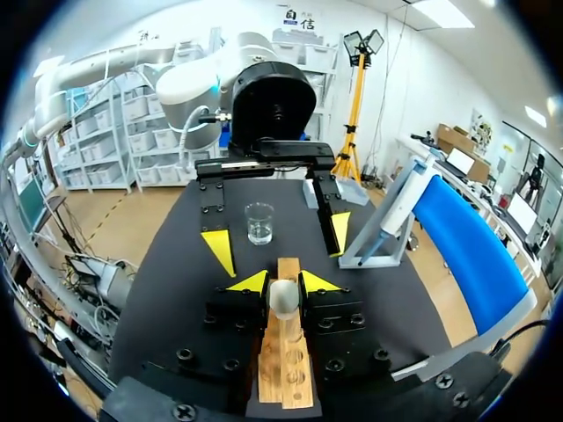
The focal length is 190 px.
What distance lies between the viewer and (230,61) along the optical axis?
0.189 metres

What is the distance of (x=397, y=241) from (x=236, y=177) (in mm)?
493

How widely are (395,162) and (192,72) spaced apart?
112.27 inches

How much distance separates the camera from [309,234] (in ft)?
1.584

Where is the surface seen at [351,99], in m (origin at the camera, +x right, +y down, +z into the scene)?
(0.828, -1.326, 1.952)

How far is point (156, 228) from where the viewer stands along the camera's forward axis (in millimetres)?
1465

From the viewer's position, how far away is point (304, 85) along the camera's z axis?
4.63 inches

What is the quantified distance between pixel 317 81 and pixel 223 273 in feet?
5.306

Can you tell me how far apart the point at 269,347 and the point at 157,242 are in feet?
1.251

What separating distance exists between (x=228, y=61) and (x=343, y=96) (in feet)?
7.324

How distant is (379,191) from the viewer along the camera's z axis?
2353 millimetres

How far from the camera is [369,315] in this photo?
0.292 meters

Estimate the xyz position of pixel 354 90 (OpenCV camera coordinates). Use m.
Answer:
(0.854, -1.425, 1.878)

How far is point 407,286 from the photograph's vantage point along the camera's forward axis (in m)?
0.339

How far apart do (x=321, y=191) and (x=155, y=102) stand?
6.975 ft

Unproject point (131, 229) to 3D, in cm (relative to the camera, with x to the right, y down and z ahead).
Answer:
(-155.8, 24.7, 139.0)

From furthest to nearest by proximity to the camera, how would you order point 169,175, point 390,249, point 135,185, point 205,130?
point 135,185
point 169,175
point 390,249
point 205,130

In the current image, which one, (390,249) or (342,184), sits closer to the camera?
(390,249)

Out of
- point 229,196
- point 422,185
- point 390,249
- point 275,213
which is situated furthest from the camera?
point 229,196

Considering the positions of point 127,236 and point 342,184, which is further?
point 127,236

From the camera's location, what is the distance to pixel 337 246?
5.96 inches

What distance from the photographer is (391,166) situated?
8.015ft

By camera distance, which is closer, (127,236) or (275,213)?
(275,213)
